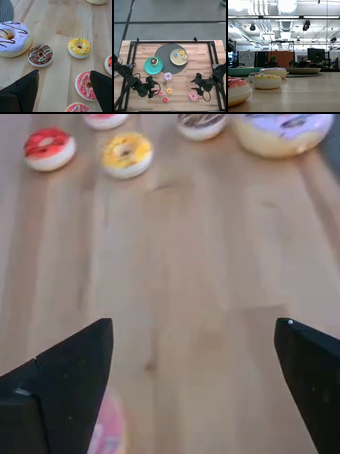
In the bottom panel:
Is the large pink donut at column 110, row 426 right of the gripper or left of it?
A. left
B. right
A
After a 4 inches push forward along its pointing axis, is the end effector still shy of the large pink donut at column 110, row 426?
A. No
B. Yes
A
